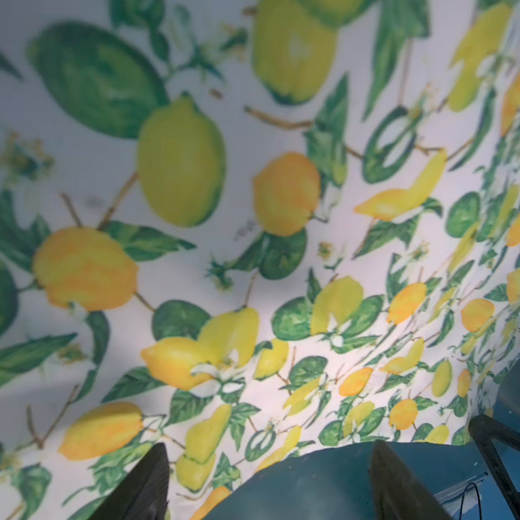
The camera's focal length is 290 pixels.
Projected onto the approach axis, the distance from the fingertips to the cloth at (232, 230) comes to 0.8 in.
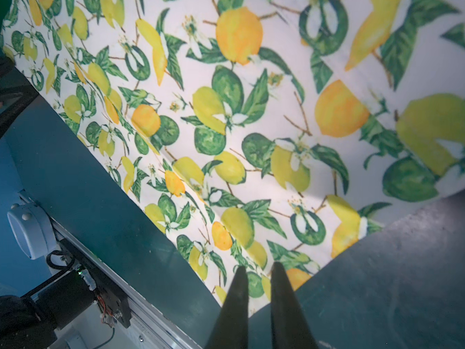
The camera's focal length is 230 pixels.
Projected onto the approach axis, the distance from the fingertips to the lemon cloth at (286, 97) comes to 1.7 in.
